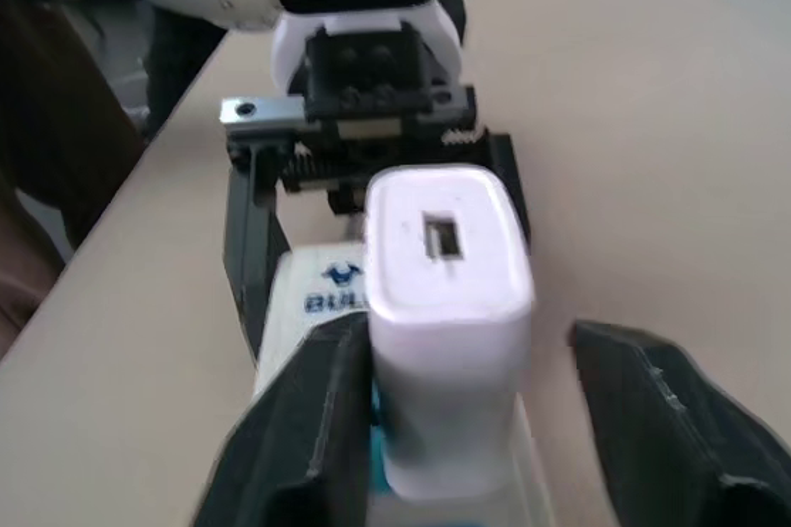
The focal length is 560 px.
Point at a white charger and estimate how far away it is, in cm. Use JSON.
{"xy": [449, 323], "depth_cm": 7.7}
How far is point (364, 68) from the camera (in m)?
0.171
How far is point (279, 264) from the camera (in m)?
0.160
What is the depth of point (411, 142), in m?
0.186
